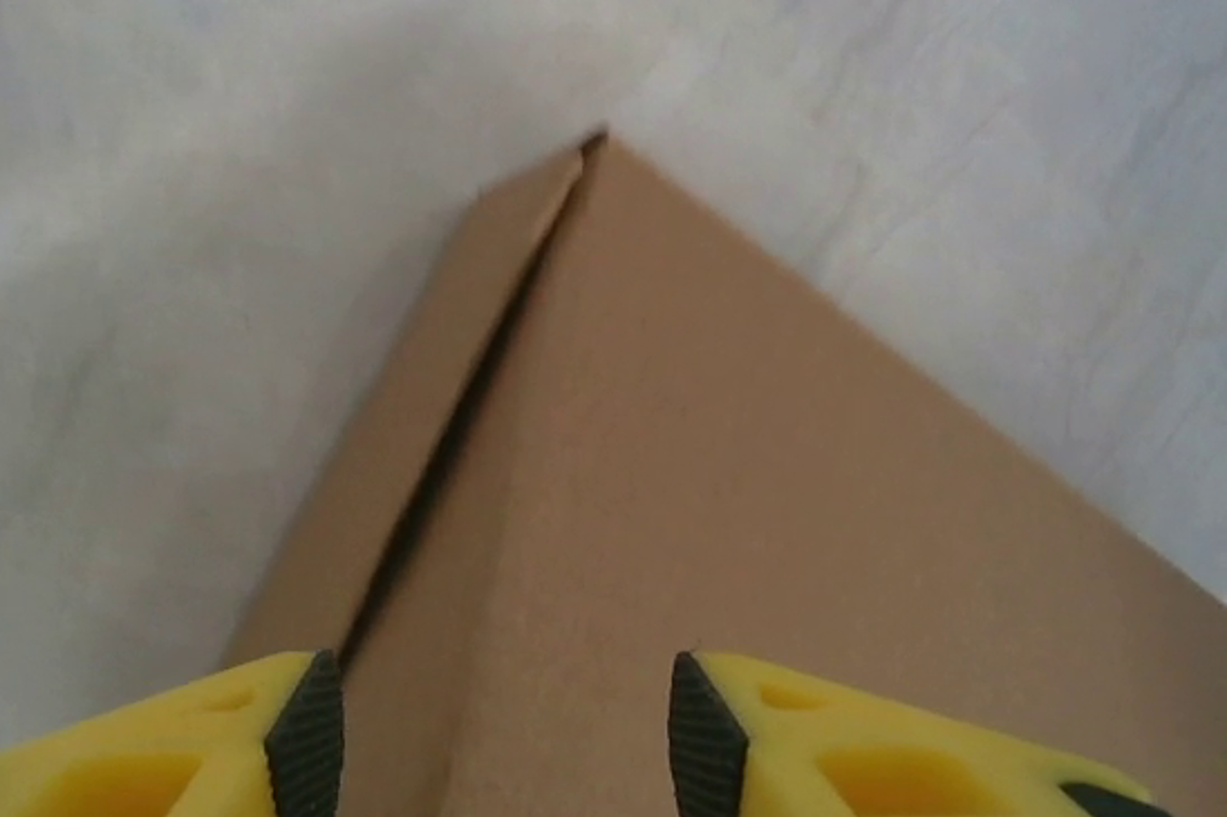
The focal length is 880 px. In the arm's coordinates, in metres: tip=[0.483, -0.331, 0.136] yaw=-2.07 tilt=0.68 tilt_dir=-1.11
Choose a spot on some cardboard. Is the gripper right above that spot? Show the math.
Cardboard: at (628, 451)
Spot straight below the gripper: (339, 597)
Gap right in the image ≈ 0.046 m
Gap up in the image ≈ 0.025 m
Image right, in the arm's axes = (cos(yaw), sin(yaw)) = (cos(-2.07), sin(-2.07)) = (-0.479, -0.878)
Image up, in the arm's axes = (-sin(yaw), cos(yaw)) = (0.878, -0.479)
Move = gap right × image right + gap up × image up = 0.046 × (-0.479, -0.878) + 0.025 × (0.878, -0.479) = (0.000, -0.052) m
New position = tip + move = (0.483, -0.331) + (0.000, -0.052) = (0.483, -0.383) m
Distance to move = √(0.000² + (-0.052)²) = 0.052 m
Lined up (within 0.02 m)? 0.052 ≥ 0.02, so no
